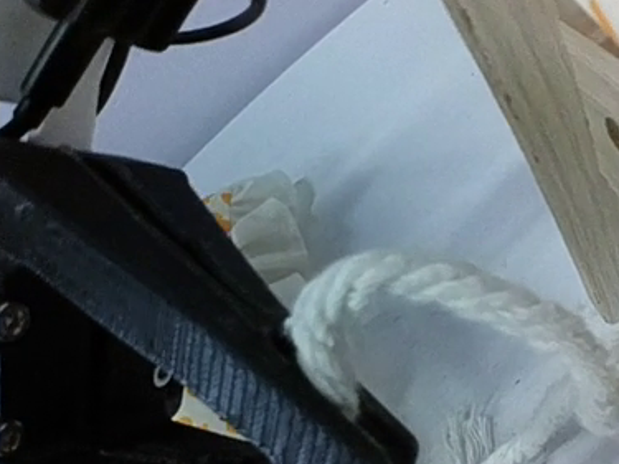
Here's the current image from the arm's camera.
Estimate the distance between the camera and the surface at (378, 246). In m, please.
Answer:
roughly 0.284 m
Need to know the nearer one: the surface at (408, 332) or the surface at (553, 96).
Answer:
the surface at (553, 96)
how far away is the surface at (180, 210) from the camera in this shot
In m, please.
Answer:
roughly 0.102 m
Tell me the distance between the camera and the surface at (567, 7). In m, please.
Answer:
roughly 0.104 m
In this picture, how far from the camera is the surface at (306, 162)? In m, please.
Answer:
roughly 0.375 m
